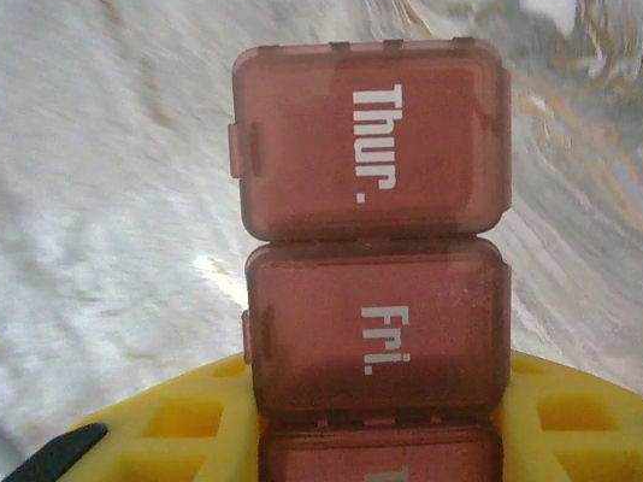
**Question:** Tell me if the lid at pixel (381, 139) is wider than 2 inches. Write 1 for yes and 0 for no.
**Answer:** 0

